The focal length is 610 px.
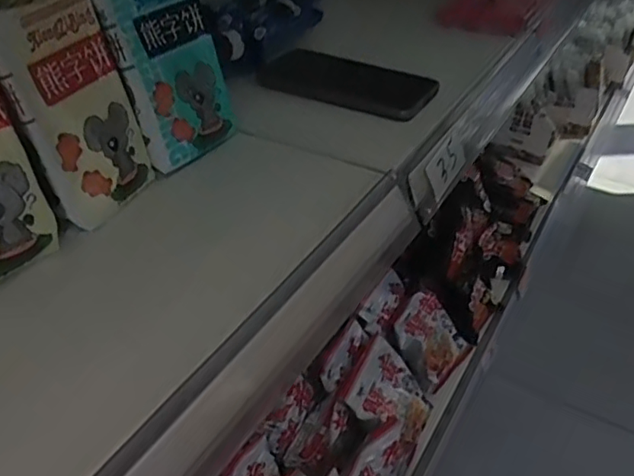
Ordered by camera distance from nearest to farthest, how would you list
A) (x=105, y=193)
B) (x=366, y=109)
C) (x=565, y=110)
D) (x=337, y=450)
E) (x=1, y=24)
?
(x=1, y=24), (x=105, y=193), (x=366, y=109), (x=337, y=450), (x=565, y=110)

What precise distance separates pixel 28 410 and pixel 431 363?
68.7 centimetres

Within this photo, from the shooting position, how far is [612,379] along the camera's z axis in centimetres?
141.1

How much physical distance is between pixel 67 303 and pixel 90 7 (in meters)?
0.19

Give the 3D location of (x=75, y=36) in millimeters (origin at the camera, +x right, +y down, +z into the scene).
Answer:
(-154, -128, 389)

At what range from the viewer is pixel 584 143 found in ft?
6.05

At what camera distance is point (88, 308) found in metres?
0.38

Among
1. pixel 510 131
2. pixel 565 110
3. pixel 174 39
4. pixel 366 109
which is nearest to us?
pixel 174 39

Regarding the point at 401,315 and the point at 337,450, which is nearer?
the point at 337,450

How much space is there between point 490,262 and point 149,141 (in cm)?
83.5

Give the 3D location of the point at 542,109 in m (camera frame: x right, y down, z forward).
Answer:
(0.582, -0.331, 1.598)

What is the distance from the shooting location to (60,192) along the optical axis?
1.261 feet

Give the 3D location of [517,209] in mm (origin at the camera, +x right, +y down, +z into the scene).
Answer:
(431, -61, 1323)

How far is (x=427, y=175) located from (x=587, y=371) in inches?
44.35

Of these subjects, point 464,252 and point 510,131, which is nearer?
point 464,252

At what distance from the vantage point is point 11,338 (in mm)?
347

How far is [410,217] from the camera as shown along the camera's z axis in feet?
1.54

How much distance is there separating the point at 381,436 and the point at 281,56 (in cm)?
46.2

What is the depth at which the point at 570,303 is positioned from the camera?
1.38 m

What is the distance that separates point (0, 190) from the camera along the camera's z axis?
1.132ft

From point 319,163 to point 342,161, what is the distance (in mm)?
19

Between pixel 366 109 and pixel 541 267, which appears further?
pixel 541 267

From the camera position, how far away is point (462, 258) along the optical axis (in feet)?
3.43
